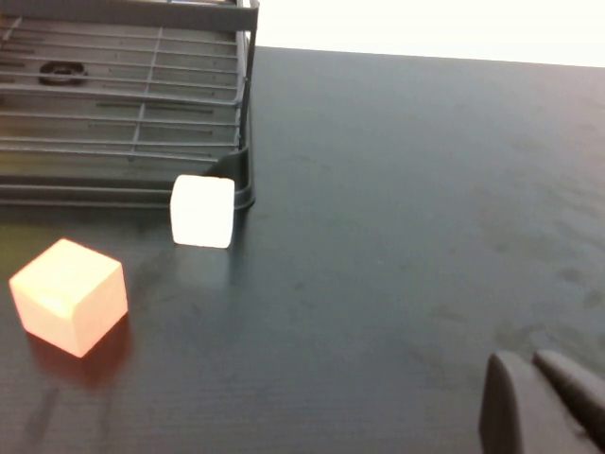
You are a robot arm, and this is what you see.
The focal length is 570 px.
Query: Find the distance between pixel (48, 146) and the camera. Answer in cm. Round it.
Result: 41
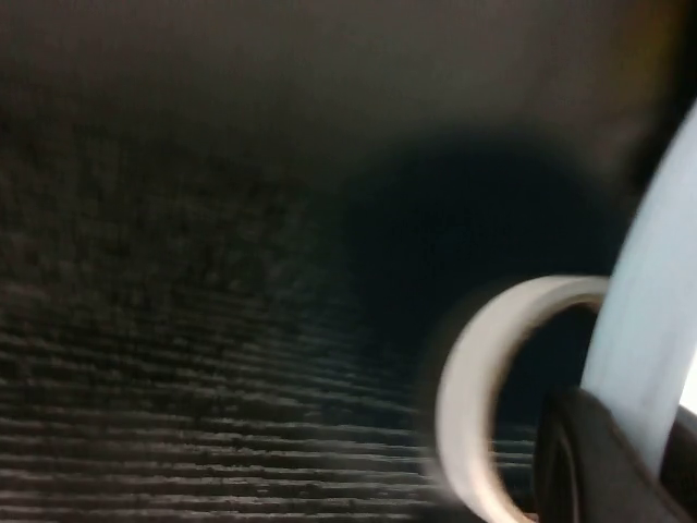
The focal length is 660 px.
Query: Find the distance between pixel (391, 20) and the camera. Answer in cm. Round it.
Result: 23
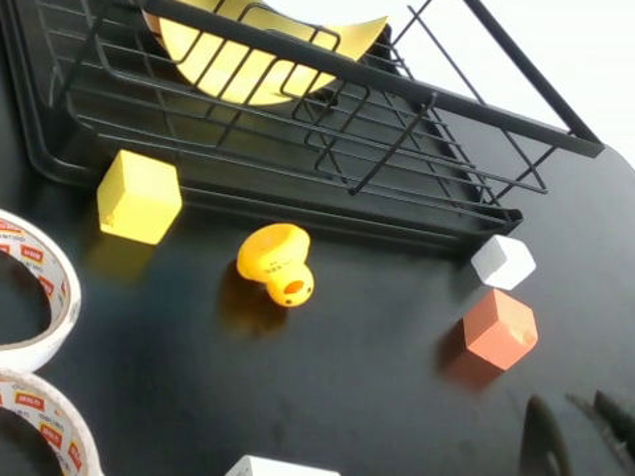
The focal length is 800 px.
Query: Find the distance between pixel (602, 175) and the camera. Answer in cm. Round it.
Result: 109
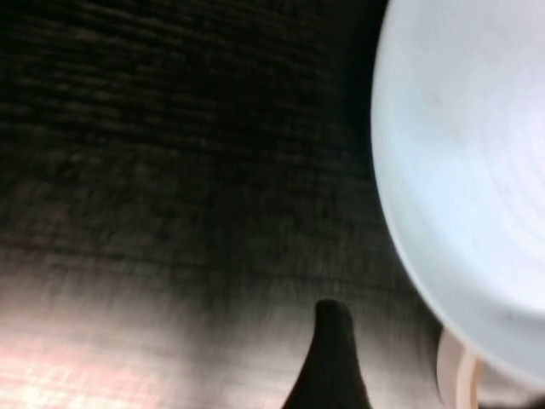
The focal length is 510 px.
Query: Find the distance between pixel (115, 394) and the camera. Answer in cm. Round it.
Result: 19
